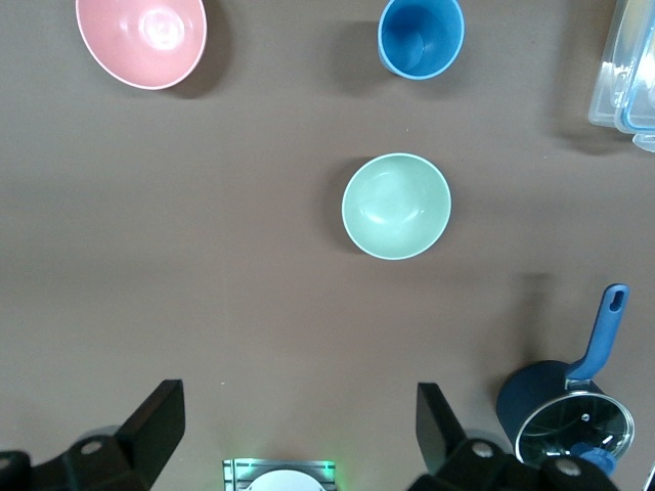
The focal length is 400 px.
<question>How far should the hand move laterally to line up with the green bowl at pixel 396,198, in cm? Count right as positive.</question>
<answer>10.4</answer>
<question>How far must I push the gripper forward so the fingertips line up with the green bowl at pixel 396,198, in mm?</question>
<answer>385</answer>
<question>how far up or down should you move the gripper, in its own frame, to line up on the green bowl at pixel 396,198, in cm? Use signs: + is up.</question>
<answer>8.1</answer>
